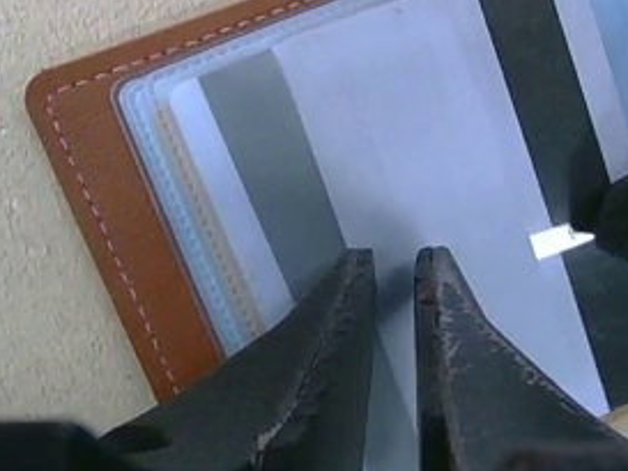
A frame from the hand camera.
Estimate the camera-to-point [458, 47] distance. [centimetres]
15.1

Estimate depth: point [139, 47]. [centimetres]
14.8

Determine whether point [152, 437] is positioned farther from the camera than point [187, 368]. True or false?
false

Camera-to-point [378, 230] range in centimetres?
15.5

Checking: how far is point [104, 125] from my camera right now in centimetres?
14.6

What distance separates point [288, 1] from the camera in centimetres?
15.3

